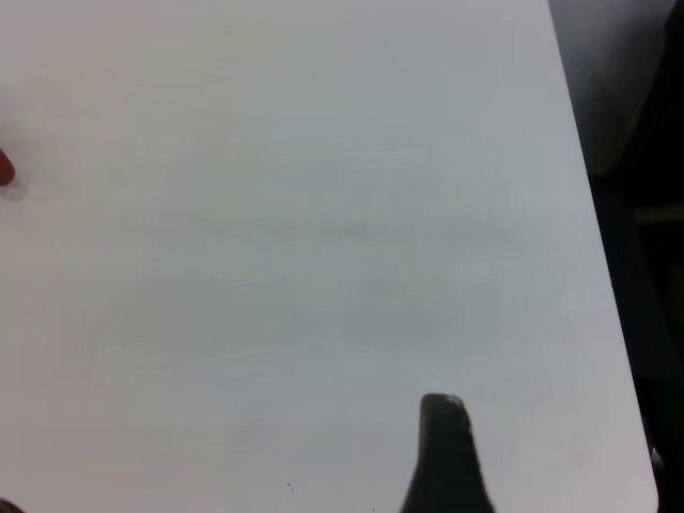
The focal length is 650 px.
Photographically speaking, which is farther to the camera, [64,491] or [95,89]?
[95,89]

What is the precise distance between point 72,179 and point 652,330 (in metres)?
0.614

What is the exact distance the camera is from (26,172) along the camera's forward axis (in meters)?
0.572

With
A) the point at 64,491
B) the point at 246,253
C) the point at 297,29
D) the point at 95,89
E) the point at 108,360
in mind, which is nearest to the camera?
the point at 64,491

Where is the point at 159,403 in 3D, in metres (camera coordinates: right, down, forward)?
(-0.128, 0.103, 0.476)

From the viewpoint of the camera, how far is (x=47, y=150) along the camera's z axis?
58.5 centimetres

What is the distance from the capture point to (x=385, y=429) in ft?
1.546

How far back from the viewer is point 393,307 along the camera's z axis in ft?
1.701

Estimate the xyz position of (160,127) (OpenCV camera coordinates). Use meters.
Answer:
(-0.161, -0.124, 0.601)

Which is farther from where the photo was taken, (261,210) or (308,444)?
(261,210)

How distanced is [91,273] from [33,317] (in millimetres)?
54

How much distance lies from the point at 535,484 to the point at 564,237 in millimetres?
209

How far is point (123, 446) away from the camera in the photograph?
461 mm

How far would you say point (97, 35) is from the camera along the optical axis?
0.655 meters

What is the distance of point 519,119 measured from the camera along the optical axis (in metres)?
0.616

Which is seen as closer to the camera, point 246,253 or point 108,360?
point 108,360

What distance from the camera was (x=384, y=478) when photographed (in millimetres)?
454

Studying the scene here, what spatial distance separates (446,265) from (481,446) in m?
0.148

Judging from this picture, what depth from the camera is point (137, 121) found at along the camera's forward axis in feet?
1.981

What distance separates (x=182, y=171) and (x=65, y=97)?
0.143 metres

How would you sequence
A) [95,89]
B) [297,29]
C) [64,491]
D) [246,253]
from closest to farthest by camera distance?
1. [64,491]
2. [246,253]
3. [95,89]
4. [297,29]

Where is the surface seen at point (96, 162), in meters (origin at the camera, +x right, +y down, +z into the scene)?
(-0.212, -0.088, 0.579)

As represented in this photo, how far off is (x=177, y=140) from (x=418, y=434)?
1.097 ft
